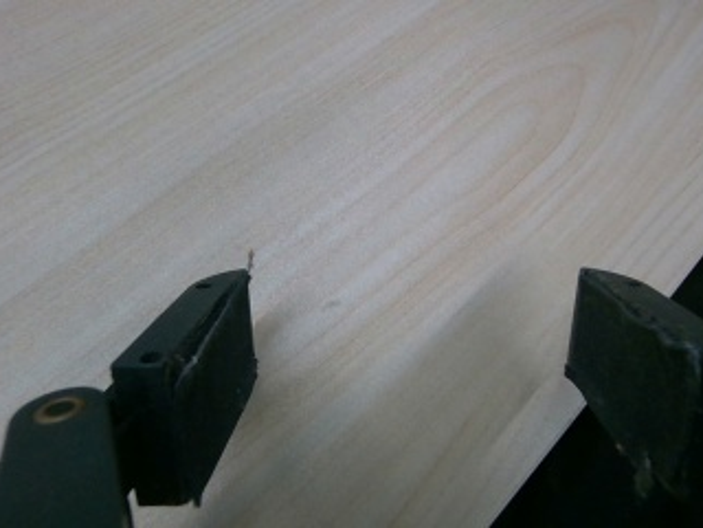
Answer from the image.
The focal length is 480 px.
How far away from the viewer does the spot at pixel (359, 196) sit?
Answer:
127 mm
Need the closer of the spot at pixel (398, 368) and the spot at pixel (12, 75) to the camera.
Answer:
the spot at pixel (398, 368)
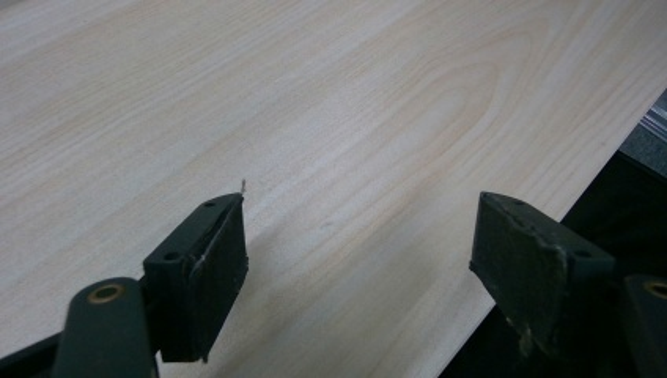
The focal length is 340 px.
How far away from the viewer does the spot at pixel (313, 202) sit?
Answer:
124 mm
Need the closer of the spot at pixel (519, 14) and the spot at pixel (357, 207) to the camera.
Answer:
the spot at pixel (357, 207)
